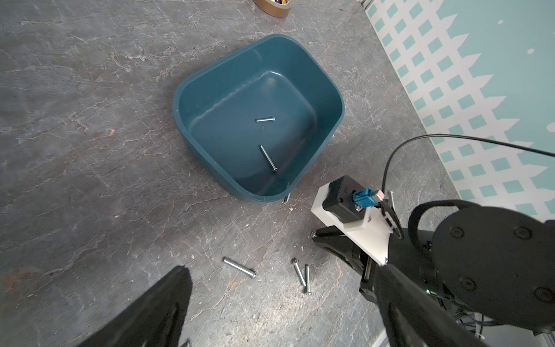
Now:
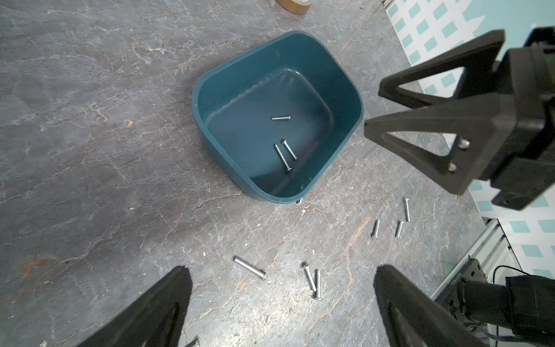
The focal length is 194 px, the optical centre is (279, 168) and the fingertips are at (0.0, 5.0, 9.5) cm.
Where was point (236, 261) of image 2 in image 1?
[226, 262]
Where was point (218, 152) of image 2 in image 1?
[201, 156]
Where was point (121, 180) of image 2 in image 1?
[105, 189]
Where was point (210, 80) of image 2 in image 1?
[191, 85]
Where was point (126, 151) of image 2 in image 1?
[109, 160]
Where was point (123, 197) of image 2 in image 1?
[108, 206]
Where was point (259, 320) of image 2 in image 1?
[250, 318]
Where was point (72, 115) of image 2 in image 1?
[51, 126]
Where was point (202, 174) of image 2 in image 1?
[187, 178]
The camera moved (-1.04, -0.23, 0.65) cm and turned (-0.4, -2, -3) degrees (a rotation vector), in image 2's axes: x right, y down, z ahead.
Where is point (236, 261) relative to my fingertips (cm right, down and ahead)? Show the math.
In image 1: (226, 262)
Lens distortion: small
Without the rotation = (226, 262) rotated by (0.4, 2, 3) degrees = (229, 257)
Disparity in x = 229 - 236 = -7 px, too small to triangulate
Estimated depth ~ 22.2 cm
Right of the camera ~ -4.9 cm
Down from the camera ~ 10.0 cm
Offset = (right, down, depth) - fingertips = (-4.9, 10.0, 22.2) - (0.0, 5.0, 9.5) = (-4.9, 5.0, 12.7) cm
Would the fingertips close on that exact spot? no
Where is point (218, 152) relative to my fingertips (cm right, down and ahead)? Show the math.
In image 1: (201, 156)
Lens distortion: small
Without the rotation = (201, 156) rotated by (0.4, 2, 3) degrees = (209, 151)
Disparity in x = 209 - 218 = -9 px, too small to triangulate
Estimated depth ~ 18.9 cm
Right of the camera ~ -6.0 cm
Down from the camera ~ -1.4 cm
Offset = (right, down, depth) - fingertips = (-6.0, -1.4, 18.9) - (0.0, 5.0, 9.5) = (-6.0, -6.4, 9.4) cm
Would the fingertips close on that exact spot? no
